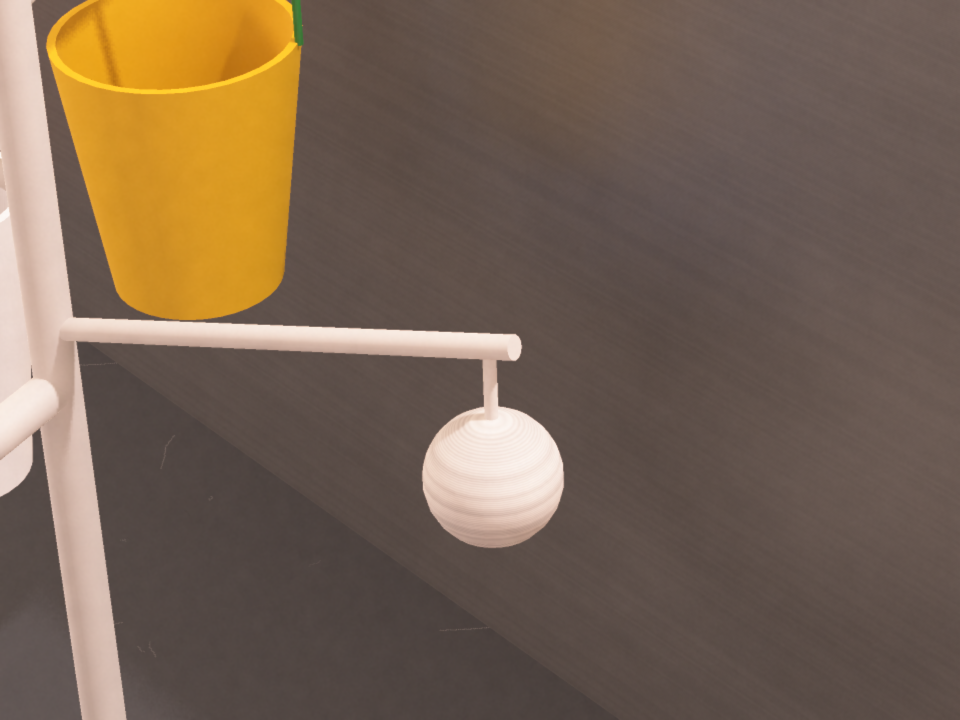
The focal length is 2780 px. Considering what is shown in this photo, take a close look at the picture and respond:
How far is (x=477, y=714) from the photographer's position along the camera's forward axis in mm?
1071

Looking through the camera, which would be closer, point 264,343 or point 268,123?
point 264,343

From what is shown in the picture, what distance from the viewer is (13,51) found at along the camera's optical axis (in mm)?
787

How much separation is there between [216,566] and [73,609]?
257 millimetres

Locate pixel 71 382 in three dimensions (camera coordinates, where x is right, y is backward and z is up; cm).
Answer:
(-12.5, -85.1, -0.7)

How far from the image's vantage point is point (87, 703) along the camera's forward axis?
92.0 centimetres

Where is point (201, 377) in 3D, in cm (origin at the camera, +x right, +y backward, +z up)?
(-12.3, -122.6, -0.8)

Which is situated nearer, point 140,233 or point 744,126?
point 744,126

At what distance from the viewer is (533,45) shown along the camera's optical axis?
0.942 m

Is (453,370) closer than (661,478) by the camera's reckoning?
No

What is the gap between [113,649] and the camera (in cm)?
91.2

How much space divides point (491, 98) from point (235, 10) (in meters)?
0.095

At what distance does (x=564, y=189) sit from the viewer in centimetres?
96.0

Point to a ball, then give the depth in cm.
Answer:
[493, 477], 76.2 cm

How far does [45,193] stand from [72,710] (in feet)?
1.067

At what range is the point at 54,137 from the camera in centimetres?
124.7

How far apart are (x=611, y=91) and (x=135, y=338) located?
0.192m

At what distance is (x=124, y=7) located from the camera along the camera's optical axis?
972 mm
